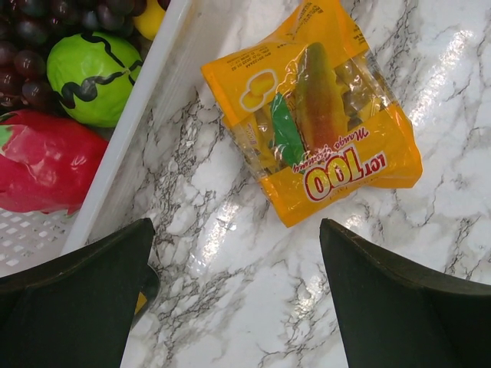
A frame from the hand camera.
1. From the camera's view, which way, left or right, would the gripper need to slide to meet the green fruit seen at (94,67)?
left
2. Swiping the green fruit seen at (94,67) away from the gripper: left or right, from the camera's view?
left
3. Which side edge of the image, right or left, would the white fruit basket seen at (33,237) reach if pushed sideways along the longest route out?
right
